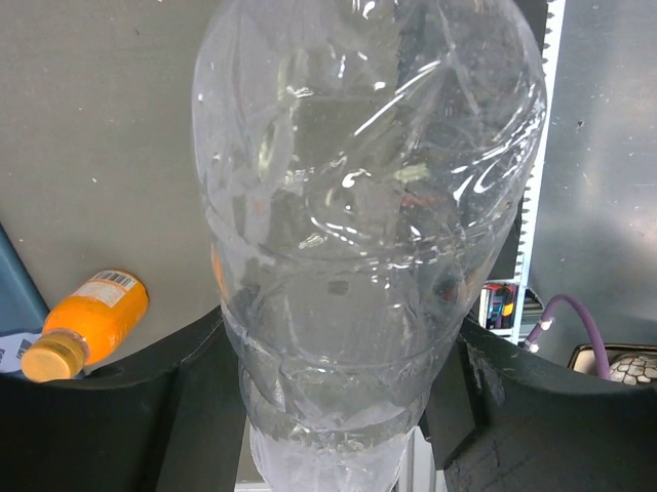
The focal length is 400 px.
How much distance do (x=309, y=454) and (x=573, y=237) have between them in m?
0.371

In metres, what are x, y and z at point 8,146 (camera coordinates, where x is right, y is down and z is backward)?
(-0.297, -0.092, -0.362)

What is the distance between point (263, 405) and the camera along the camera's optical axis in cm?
10.7

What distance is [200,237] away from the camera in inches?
15.45

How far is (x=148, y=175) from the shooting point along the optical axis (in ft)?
1.216

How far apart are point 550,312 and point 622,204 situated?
121 mm

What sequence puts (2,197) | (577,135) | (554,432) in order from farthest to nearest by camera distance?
(2,197) → (577,135) → (554,432)

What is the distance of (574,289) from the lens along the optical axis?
40.6 centimetres

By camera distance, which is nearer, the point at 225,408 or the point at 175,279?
the point at 225,408

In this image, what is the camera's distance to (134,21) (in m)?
0.324

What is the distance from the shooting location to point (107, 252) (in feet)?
1.313

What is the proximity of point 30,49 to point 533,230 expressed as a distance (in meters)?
0.473

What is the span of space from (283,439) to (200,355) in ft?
0.127

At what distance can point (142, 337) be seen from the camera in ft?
1.437

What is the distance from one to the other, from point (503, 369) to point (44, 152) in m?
0.428

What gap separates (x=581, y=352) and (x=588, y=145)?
207mm

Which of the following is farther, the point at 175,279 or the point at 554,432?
the point at 175,279

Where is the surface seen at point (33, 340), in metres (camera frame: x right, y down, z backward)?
(-0.329, 0.103, -0.434)

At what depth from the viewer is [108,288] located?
1.221ft

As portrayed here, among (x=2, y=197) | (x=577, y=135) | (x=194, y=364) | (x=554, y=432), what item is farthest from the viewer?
(x=2, y=197)

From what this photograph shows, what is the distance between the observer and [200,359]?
3.40 inches

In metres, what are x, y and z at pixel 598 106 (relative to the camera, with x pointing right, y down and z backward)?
(0.228, -0.121, -0.340)

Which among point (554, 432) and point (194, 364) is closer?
point (554, 432)
